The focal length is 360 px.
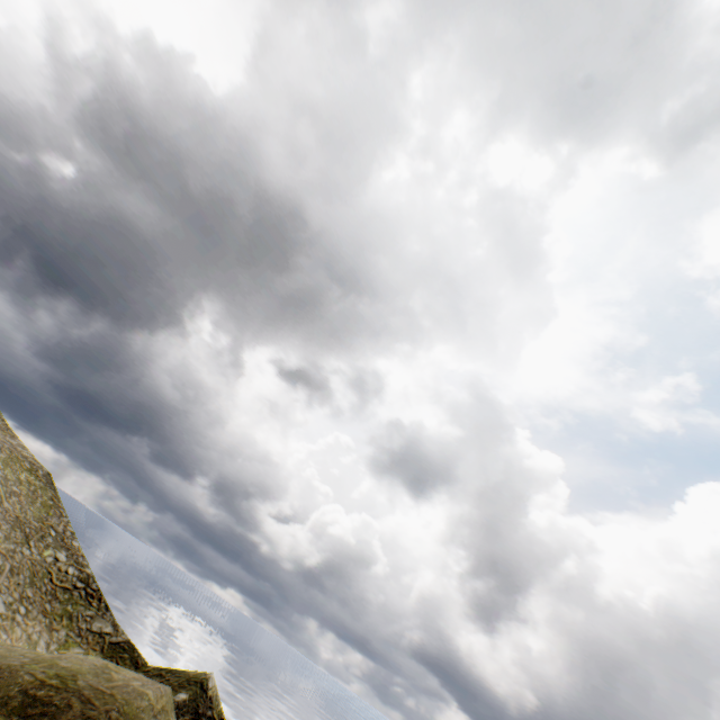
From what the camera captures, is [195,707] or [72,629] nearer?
[195,707]

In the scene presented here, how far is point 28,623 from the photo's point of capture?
27.4m

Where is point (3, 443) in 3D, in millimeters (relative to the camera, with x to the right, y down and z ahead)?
(-39315, 9254, 39750)

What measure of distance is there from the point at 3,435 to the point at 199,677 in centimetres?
3611

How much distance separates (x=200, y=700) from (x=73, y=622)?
1292cm

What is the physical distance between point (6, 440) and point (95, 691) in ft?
140

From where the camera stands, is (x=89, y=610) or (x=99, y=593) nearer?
(x=89, y=610)

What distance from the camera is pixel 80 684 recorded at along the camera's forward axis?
13.3 metres

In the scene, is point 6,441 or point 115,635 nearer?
point 115,635

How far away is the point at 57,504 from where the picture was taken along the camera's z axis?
4006 centimetres

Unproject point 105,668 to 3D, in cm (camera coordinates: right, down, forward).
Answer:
(-1068, 1294, 1509)

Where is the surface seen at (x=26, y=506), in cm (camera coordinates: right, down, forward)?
(-3252, 1431, 3509)

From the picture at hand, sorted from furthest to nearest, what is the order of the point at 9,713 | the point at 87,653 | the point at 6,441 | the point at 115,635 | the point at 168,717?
the point at 6,441
the point at 115,635
the point at 87,653
the point at 168,717
the point at 9,713

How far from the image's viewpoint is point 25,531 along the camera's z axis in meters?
32.7

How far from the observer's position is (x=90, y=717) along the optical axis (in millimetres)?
11992

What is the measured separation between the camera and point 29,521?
112ft

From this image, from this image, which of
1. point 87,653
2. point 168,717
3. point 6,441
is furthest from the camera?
point 6,441

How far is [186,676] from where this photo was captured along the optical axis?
3045 cm

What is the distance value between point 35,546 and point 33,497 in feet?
22.1

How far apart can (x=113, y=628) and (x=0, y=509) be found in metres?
14.6

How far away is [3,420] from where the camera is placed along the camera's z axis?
4791 centimetres

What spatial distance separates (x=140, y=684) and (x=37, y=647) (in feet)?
69.3

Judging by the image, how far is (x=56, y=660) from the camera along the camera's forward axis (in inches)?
567
